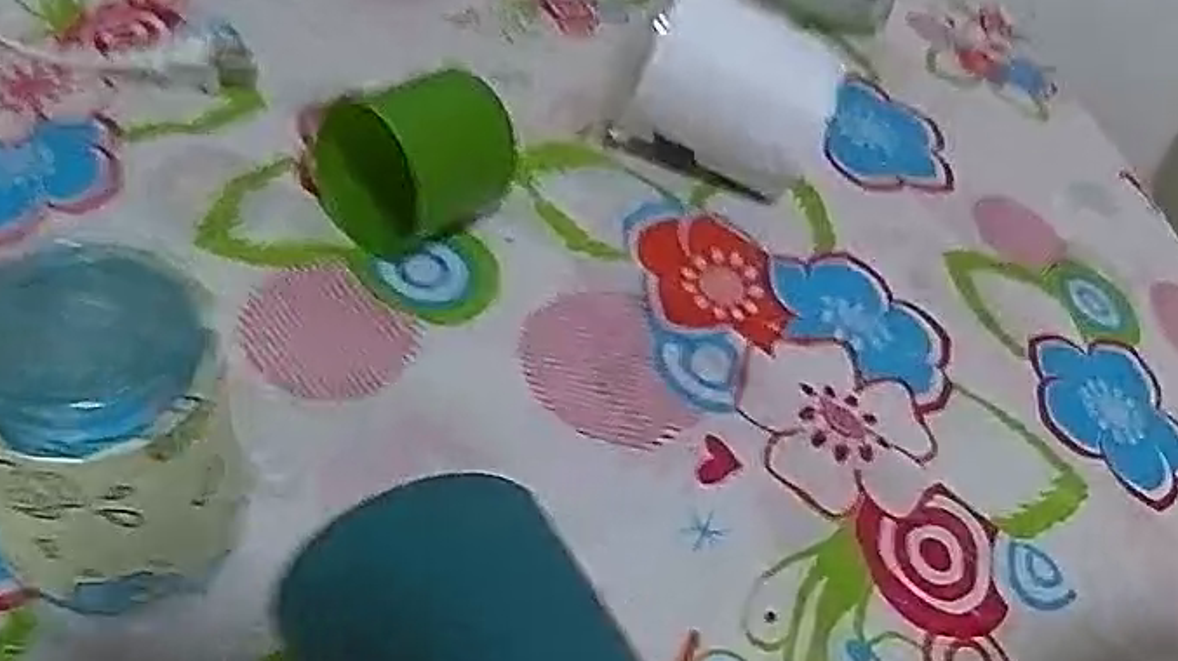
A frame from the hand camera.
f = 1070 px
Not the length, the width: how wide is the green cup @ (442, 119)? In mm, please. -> 49 millimeters or so.
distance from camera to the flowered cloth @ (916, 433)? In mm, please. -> 333 millimeters.
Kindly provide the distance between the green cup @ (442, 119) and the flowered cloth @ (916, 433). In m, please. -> Just about 0.184 meters.
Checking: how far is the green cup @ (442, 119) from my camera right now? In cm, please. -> Looks like 32.7 centimeters.
